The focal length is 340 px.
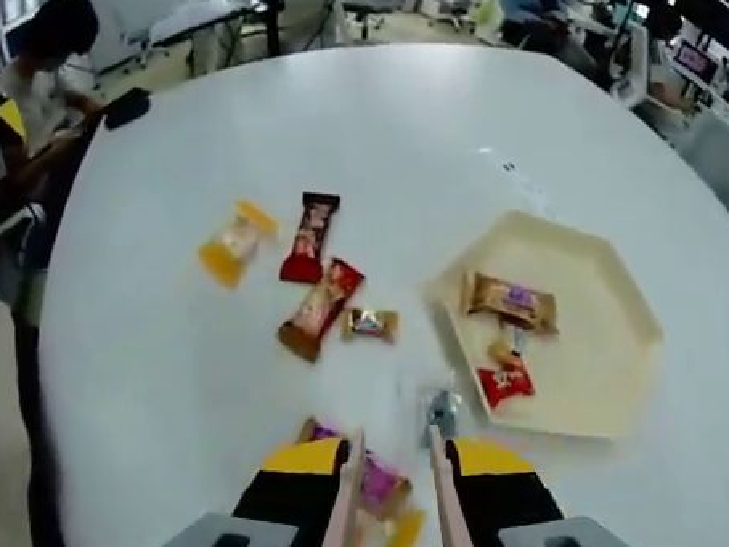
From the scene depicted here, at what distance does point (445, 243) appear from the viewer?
311mm

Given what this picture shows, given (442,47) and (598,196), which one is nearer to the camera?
(598,196)

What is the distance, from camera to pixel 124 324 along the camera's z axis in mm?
252

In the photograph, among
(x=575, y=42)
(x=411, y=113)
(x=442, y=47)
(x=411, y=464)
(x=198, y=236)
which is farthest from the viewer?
(x=575, y=42)

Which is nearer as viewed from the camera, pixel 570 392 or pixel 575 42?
pixel 570 392

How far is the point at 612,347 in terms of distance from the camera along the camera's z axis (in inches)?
9.43

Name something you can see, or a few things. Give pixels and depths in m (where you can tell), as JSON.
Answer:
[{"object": "red bar", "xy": [309, 235], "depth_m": 0.295}, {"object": "brown wrapped bar", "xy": [508, 300], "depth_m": 0.249}, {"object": "small gold candy", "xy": [368, 323], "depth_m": 0.256}, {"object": "yellow packet", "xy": [233, 241], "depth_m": 0.281}, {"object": "seated person", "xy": [39, 87]}, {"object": "cream hexagonal tray", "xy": [620, 307], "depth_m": 0.257}]

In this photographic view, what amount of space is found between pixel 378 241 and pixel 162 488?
0.279m

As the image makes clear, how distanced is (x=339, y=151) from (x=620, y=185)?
414 millimetres

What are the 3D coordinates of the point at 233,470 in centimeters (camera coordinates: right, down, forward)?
(-9.4, 13.4, 19.4)

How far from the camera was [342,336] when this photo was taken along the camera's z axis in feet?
0.835

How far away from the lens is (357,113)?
1.452 feet

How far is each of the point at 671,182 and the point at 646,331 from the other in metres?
0.445

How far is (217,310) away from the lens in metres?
0.264

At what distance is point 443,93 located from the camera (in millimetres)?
498

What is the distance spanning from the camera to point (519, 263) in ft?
0.949

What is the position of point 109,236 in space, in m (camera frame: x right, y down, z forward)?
(-0.296, -0.044, 0.310)

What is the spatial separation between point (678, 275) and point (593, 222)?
0.151 m
